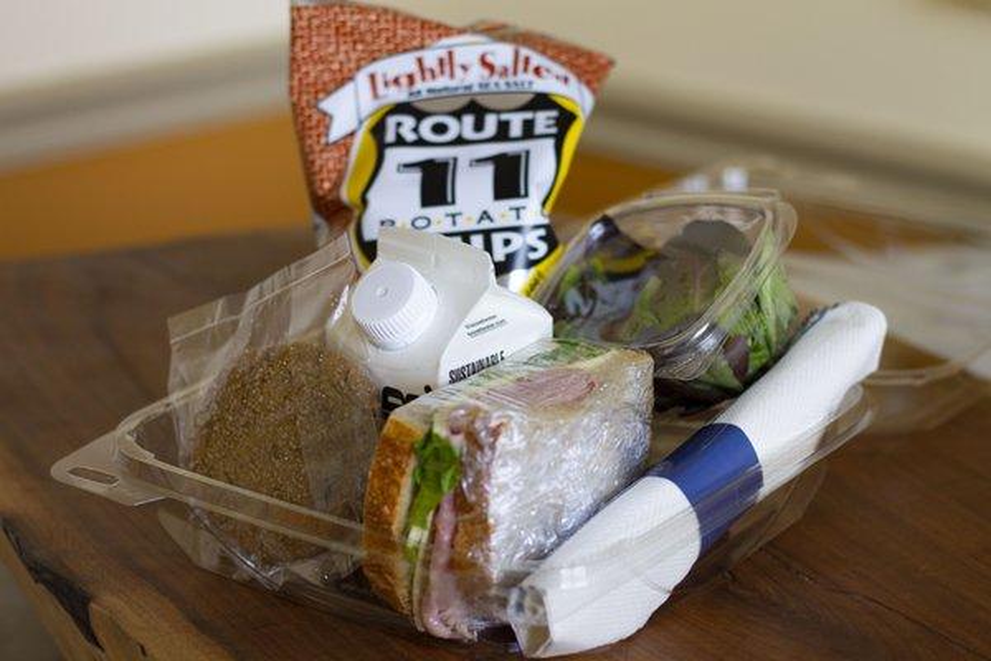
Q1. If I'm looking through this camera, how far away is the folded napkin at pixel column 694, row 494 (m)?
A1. 0.587 m

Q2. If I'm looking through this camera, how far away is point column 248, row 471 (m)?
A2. 0.605 m

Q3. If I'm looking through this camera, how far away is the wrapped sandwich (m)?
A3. 0.555 m

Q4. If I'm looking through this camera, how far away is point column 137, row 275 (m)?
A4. 0.865 m

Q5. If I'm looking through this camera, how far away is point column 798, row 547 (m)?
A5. 0.638 m

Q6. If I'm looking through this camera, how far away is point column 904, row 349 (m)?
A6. 0.772 m

